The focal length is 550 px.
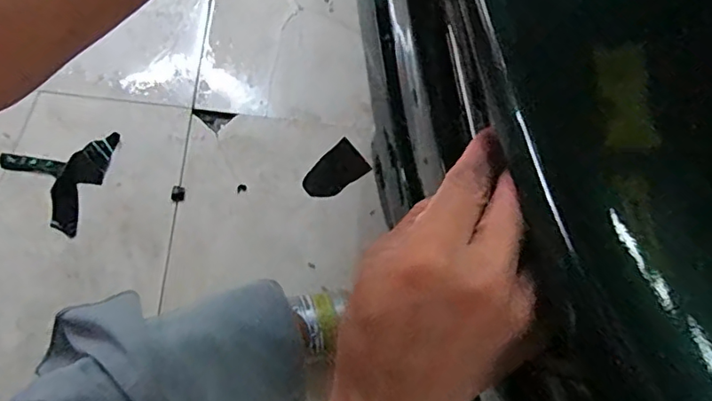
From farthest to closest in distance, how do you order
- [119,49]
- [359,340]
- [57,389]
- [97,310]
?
[119,49]
[97,310]
[57,389]
[359,340]

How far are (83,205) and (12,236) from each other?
0.346 ft

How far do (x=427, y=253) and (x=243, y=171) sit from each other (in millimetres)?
666

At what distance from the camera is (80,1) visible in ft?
0.871

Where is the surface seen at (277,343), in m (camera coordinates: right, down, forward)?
(-0.072, 0.130, 0.493)

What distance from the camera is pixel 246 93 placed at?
889mm

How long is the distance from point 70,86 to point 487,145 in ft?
2.627

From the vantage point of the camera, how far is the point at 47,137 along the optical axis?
783mm

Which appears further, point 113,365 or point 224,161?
point 224,161

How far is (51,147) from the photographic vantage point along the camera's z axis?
2.559ft

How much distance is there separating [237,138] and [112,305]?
418 millimetres

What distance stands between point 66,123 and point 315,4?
46.7 centimetres

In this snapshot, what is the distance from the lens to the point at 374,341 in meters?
0.222

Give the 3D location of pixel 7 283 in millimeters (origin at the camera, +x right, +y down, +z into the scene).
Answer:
(-486, 116, 718)

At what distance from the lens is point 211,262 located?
795 millimetres

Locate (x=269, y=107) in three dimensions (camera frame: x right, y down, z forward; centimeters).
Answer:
(-14.3, -15.1, 89.0)

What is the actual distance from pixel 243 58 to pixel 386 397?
0.780m

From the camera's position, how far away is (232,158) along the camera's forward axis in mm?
845

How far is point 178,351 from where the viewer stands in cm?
45.1

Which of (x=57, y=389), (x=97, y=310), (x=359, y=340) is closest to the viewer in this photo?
(x=359, y=340)

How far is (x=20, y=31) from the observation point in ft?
0.836

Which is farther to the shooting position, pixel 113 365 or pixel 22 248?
pixel 22 248

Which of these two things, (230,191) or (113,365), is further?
(230,191)
